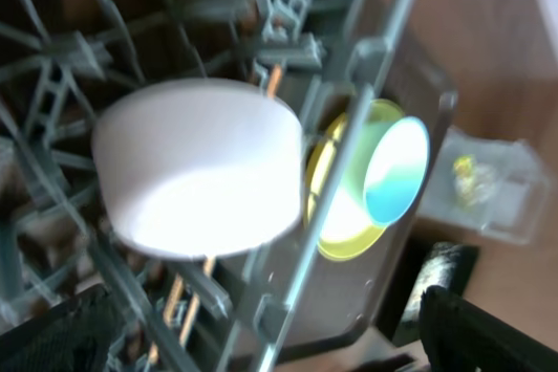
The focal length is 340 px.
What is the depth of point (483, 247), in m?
0.83
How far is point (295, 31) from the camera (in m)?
0.27
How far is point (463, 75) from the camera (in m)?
0.51
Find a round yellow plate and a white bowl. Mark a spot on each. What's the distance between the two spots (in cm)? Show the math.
Round yellow plate: pixel (339, 252), depth ≈ 40.8 cm
White bowl: pixel (196, 140), depth ≈ 15.1 cm
Gap in the image plane ≈ 15.7 cm
Depth gap = 40.8 - 15.1 = 25.7 cm
Total distance = sqrt(gap in the image plane^2 + depth gap^2) = sqrt(15.7^2 + 25.7^2) = 30.1 cm
